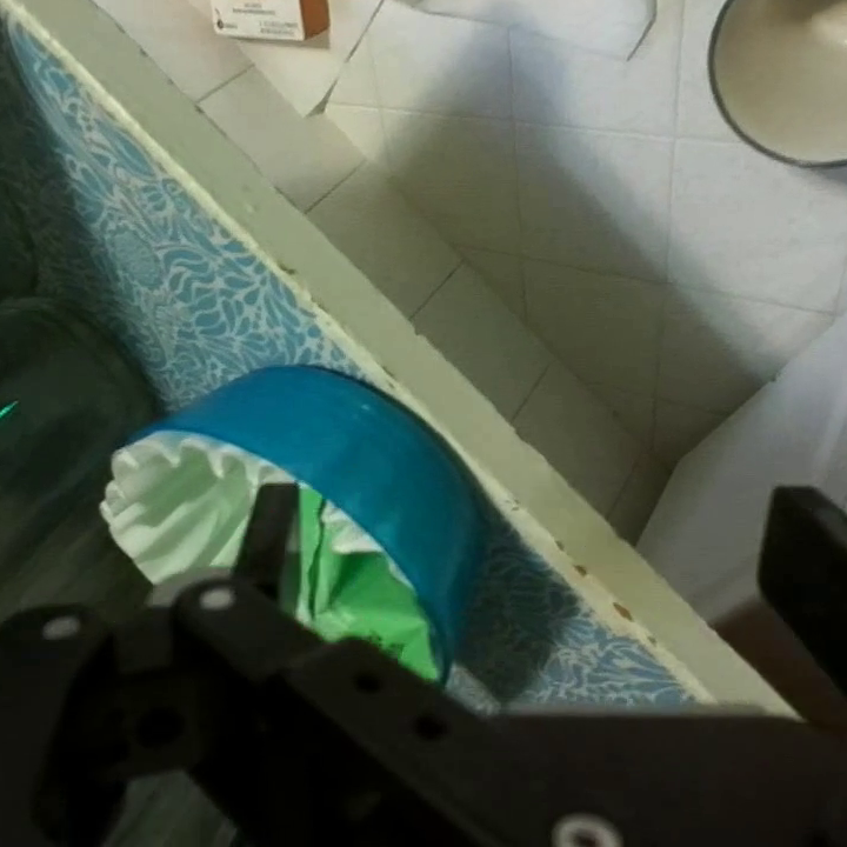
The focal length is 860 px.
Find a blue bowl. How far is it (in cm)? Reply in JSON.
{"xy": [299, 415], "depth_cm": 23.3}
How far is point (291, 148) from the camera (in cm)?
67.3
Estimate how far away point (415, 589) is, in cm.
21.2
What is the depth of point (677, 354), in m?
0.644
